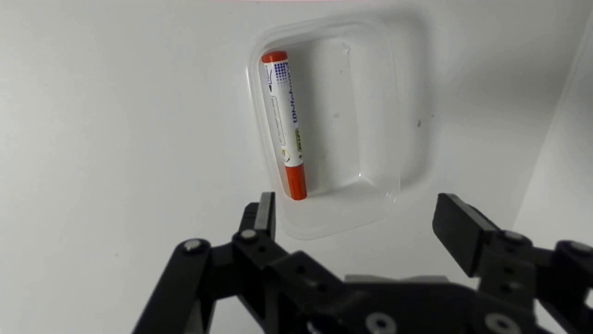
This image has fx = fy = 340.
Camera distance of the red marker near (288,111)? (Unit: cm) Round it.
approx. 29 centimetres

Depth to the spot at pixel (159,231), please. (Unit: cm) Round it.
approx. 31 centimetres

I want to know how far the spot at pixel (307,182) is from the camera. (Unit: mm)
approx. 328 millimetres

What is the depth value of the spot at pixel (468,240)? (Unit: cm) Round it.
approx. 13 centimetres

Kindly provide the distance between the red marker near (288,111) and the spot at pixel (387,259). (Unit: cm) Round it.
approx. 21 centimetres

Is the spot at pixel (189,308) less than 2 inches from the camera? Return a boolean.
false

